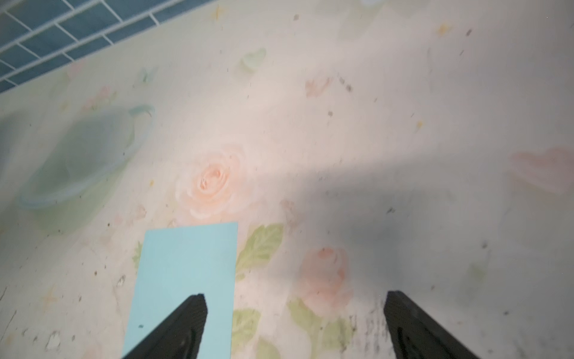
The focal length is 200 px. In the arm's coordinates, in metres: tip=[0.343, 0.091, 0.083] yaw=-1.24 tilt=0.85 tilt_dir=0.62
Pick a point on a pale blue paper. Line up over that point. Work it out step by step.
Pale blue paper: at (186, 264)
Spot straight below the gripper: (320, 285)
Offset right in the image ≈ -0.138 m
Offset up in the image ≈ 0.013 m
Image right, in the arm's axes = (cos(yaw), sin(yaw)) = (cos(-1.24), sin(-1.24)) = (0.325, -0.946)
Image up, in the arm's axes = (-sin(yaw), cos(yaw)) = (0.946, 0.325)
Move = offset right × image right + offset up × image up = -0.138 × (0.325, -0.946) + 0.013 × (0.946, 0.325) = (-0.033, 0.135) m
New position = tip + move = (0.343, 0.091) + (-0.033, 0.135) = (0.310, 0.226) m
Distance to move = √((-0.033)² + 0.135²) = 0.139 m
Lined up before the move (within 0.02 m)? 0.139 ≥ 0.02, so no
